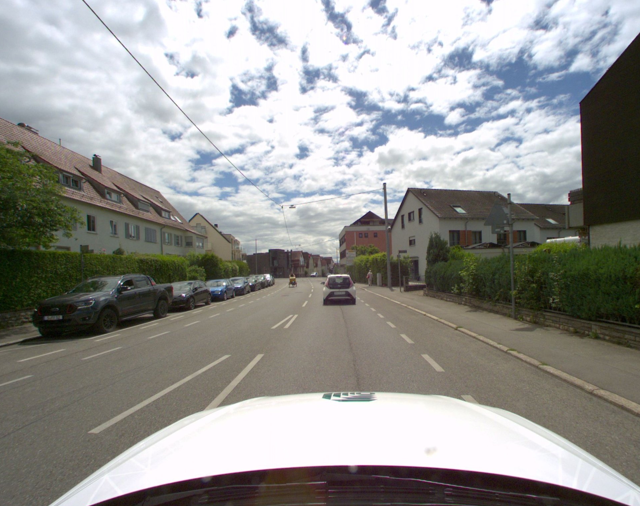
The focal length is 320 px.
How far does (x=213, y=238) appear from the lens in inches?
2424

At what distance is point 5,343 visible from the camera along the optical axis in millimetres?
9287

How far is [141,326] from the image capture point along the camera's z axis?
11.6 m

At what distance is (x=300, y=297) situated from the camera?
68.4 feet

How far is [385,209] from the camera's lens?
28.4 metres

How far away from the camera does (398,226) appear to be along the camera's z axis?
4086 cm

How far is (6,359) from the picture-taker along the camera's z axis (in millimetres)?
7378

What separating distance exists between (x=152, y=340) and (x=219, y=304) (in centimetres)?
1128

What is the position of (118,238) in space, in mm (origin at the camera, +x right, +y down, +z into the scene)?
(-18665, -1281, 31896)

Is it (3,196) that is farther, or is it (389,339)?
(3,196)

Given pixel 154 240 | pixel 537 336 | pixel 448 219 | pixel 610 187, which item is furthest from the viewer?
pixel 154 240

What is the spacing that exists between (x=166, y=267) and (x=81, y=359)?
1692 cm

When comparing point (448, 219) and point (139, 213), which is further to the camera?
point (139, 213)

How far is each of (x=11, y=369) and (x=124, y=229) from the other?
2981cm

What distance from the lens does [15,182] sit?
11149 millimetres

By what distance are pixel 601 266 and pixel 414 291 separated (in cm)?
1646

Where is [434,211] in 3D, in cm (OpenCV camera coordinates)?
(1178, -416, 3233)

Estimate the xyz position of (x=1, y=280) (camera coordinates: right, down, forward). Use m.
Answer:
(-10.53, 0.93, 11.60)

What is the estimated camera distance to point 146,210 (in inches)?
1505

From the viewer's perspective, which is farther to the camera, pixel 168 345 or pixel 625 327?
pixel 168 345

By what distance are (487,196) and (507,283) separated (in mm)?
32710

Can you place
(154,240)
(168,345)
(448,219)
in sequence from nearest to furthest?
(168,345) → (448,219) → (154,240)

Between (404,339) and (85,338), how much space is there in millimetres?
8949
